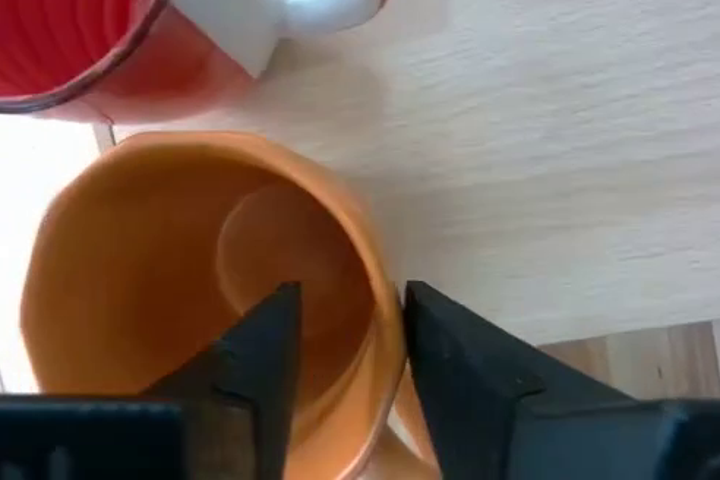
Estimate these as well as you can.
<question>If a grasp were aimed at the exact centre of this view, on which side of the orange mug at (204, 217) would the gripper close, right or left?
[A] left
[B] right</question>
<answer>[B]</answer>
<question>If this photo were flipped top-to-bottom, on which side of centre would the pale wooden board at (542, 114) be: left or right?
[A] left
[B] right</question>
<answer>[B]</answer>
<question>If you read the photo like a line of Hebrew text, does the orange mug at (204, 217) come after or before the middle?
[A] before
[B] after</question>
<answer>[B]</answer>
